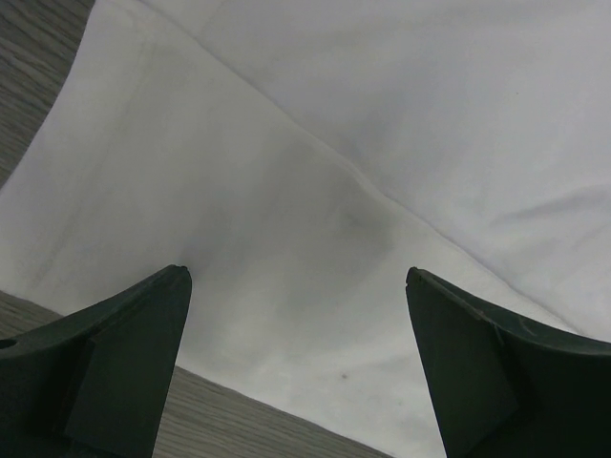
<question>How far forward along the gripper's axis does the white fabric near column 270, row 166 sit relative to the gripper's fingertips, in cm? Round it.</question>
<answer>The white fabric near column 270, row 166: 4 cm.</answer>
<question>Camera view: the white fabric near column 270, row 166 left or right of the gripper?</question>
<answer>Left!</answer>
